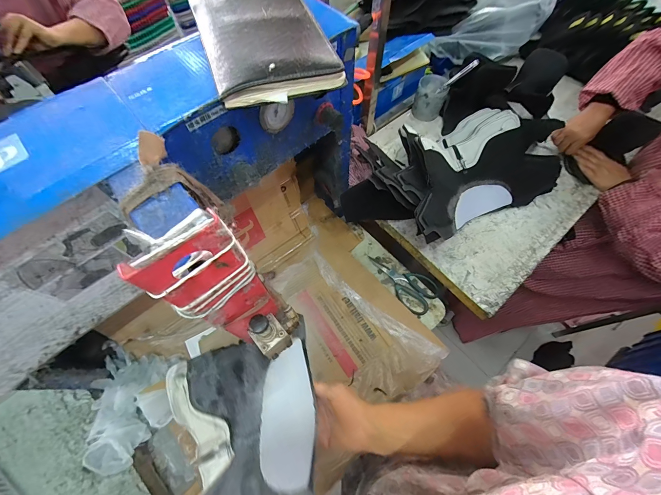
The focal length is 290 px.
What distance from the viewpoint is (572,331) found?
115.9 centimetres

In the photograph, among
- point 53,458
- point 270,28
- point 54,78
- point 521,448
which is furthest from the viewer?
point 54,78

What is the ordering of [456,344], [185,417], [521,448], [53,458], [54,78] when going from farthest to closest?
[456,344] > [54,78] > [53,458] > [185,417] > [521,448]

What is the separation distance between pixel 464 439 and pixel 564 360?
46.67 inches

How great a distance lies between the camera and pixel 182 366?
0.436 meters

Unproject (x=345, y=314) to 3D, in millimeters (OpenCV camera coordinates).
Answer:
(34, 155, 654)

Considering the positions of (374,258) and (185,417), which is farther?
(374,258)

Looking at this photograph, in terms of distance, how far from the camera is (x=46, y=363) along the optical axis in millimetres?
412

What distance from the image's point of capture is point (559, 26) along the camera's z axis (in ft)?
2.862

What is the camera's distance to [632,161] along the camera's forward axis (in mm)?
743

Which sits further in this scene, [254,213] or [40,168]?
[254,213]

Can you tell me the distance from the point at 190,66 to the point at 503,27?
91.6cm

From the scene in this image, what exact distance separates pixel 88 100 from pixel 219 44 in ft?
0.537

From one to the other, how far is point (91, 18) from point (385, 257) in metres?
1.001

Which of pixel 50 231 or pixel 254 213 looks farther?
pixel 254 213

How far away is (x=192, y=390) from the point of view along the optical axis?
41.5 centimetres

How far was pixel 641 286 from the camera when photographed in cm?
73.7

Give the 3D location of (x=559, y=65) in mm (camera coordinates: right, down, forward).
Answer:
(605, -481, 754)

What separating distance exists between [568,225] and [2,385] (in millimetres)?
1078

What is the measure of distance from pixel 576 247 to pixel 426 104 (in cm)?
59.2

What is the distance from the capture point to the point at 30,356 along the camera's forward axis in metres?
0.387

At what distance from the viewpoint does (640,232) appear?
0.654 m

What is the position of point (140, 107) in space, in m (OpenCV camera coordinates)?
(-0.214, -0.157, 0.321)
